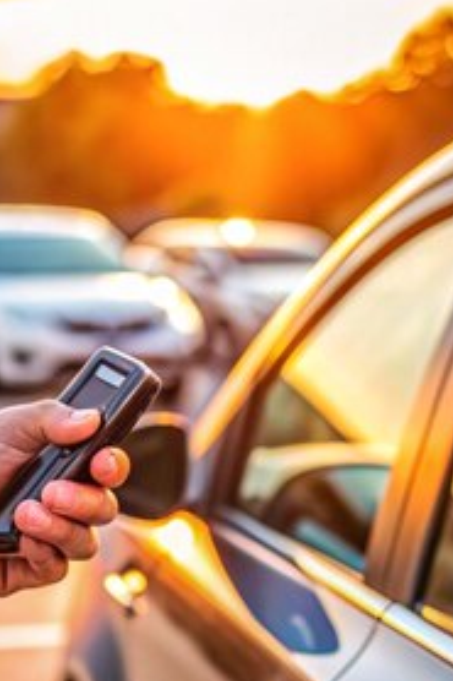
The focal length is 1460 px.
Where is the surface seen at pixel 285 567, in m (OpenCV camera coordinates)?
(0.09, 0.33, 2.15)

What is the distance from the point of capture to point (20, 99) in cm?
6935

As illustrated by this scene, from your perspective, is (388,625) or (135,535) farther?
(135,535)

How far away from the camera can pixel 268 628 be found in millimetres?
1956

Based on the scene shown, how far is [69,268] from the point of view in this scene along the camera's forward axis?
51.2 ft

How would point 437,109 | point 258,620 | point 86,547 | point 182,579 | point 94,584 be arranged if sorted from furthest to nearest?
point 437,109
point 94,584
point 182,579
point 258,620
point 86,547

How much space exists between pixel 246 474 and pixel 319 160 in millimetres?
37443

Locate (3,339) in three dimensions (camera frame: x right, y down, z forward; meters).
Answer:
(-2.16, -0.01, 14.11)

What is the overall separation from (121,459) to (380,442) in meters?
0.90

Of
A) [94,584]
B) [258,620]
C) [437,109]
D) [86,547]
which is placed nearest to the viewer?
[86,547]

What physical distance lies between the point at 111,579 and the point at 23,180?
61.0 meters

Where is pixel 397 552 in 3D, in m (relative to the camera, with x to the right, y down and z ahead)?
(0.21, 0.26, 1.82)

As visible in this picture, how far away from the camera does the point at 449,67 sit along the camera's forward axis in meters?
13.3

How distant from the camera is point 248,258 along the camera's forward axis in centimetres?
2158

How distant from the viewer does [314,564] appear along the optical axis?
2070 millimetres

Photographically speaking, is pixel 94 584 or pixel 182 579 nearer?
pixel 182 579

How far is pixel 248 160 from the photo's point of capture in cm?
4290

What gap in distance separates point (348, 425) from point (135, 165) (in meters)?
54.5

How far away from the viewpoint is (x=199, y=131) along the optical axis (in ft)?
179

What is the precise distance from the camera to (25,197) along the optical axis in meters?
62.6

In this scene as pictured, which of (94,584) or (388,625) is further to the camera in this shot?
(94,584)

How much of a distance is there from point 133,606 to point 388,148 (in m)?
34.4

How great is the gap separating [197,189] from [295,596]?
44.7m
